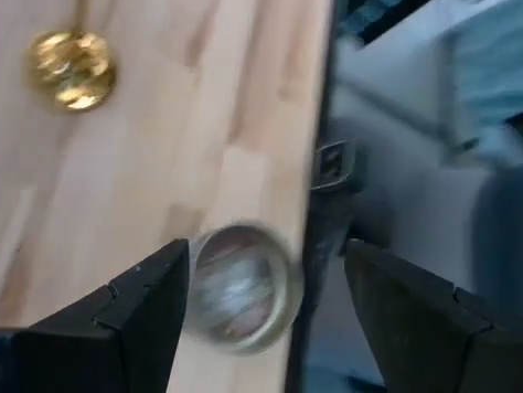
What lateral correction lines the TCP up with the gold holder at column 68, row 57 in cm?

13.3 cm to the left.

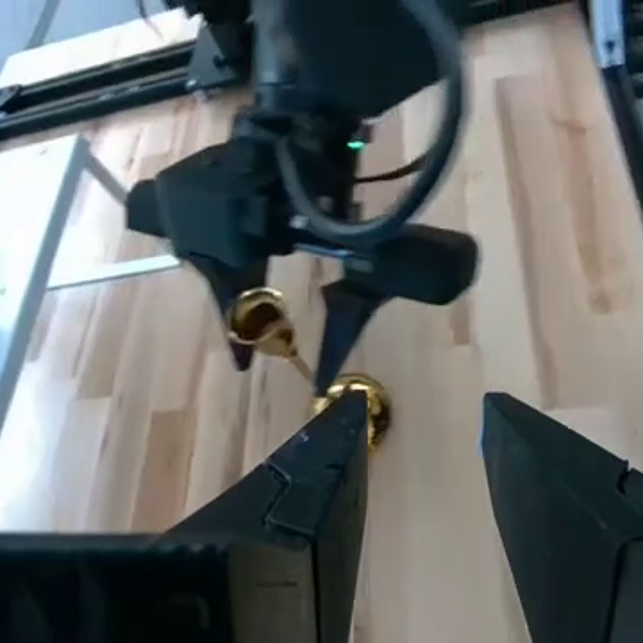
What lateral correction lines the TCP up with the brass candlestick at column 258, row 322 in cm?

7.2 cm to the left.

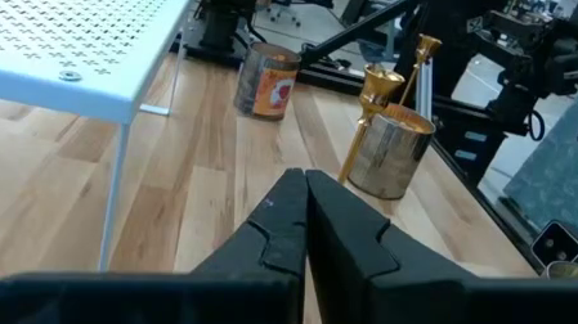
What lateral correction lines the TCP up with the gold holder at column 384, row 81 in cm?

8.1 cm to the right.

